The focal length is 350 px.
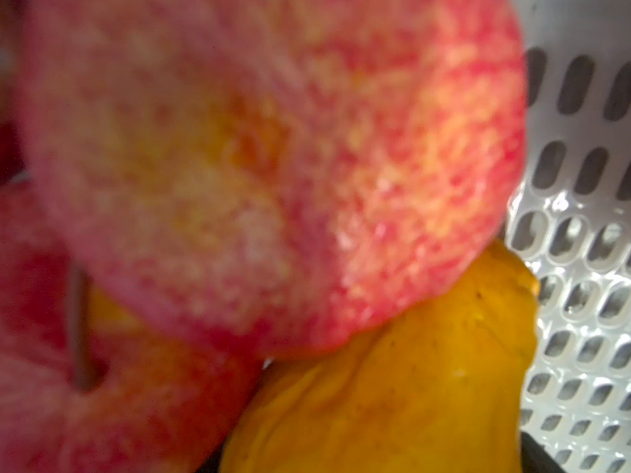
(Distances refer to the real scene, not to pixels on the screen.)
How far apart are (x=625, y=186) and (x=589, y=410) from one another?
7.2cm

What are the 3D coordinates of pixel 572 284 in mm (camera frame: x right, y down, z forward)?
(68, 12, 82)

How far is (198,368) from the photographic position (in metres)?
0.064

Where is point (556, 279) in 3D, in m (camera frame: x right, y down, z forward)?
(0.063, 0.011, 0.083)

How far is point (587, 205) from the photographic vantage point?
7.3cm

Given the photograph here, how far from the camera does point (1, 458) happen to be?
0.055 m

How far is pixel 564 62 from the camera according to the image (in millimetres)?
63

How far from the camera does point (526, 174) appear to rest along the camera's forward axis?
7.3 centimetres

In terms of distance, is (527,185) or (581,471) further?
(581,471)

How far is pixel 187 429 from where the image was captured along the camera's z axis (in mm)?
64

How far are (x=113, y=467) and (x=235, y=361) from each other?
2.2cm

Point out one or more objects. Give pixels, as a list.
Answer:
- yellow pear [385, 403]

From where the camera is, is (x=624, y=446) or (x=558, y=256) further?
(x=624, y=446)

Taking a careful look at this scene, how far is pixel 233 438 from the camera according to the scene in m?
0.070

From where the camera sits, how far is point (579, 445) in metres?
0.106

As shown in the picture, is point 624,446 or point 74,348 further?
point 624,446

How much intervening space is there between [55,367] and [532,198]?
9.4 cm
